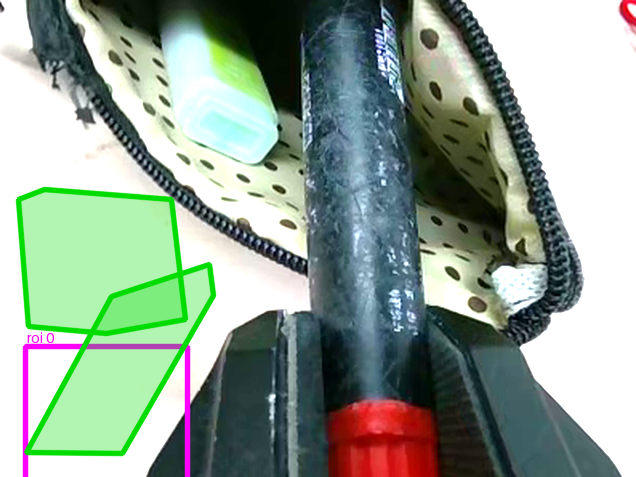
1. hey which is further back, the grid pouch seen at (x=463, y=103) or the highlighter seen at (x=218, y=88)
highlighter
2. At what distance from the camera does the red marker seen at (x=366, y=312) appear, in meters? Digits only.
0.091
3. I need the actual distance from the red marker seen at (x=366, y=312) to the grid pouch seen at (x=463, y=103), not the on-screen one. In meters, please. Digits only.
0.043
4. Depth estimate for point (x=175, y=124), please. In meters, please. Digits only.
0.140
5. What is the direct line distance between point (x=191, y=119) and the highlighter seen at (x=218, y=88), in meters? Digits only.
0.009
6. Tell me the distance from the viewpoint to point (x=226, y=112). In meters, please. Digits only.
0.135
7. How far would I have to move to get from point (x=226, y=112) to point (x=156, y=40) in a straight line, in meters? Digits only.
0.032
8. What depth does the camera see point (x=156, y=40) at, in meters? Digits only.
0.151
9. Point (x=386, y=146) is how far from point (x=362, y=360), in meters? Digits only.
0.036
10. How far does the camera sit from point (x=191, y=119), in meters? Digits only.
0.136
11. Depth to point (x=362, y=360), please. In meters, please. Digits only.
0.087
